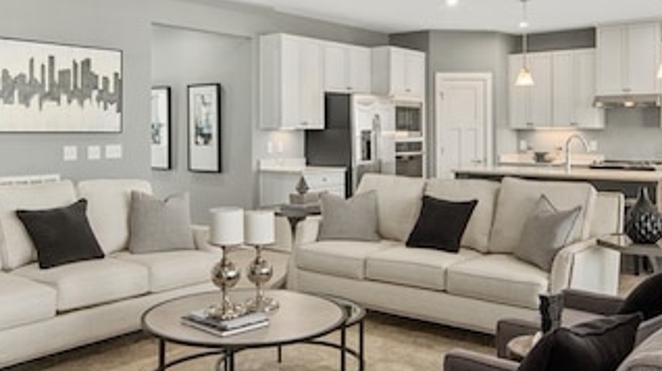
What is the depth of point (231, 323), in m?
3.146
